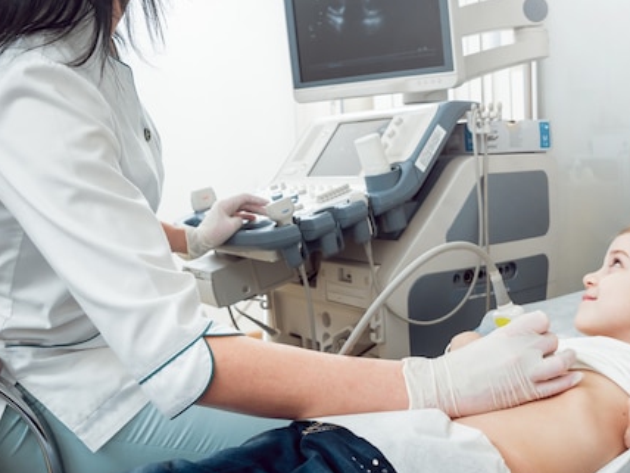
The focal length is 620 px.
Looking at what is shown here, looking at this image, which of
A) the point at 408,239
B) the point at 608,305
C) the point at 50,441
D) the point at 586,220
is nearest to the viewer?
the point at 50,441

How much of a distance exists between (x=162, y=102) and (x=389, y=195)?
1560mm

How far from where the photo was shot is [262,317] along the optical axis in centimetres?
296

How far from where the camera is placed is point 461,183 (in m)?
1.47

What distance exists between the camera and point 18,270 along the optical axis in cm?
87

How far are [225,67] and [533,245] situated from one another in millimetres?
1648

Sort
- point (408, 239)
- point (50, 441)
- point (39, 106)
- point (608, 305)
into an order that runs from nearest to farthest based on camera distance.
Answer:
point (39, 106)
point (50, 441)
point (608, 305)
point (408, 239)

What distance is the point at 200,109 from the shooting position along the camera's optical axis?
2.67m

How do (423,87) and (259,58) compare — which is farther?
(259,58)

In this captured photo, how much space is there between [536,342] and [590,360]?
181mm

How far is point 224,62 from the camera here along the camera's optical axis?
270 cm

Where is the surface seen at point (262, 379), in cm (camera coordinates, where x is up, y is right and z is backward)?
(-17, -6, -74)

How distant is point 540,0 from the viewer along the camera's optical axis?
1.61 metres

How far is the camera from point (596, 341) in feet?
3.49

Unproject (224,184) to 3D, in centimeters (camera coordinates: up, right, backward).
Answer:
(23, -39, -274)

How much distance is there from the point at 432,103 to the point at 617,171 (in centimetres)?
74

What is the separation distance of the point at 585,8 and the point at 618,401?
1.44 metres

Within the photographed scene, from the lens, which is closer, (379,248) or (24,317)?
(24,317)

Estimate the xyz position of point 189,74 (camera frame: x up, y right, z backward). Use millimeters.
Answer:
(685, -528, -2633)

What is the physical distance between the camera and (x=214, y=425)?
95cm

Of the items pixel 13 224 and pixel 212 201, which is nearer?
pixel 13 224

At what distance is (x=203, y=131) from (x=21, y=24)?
1.88 m

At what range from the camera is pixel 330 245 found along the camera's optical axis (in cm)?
127
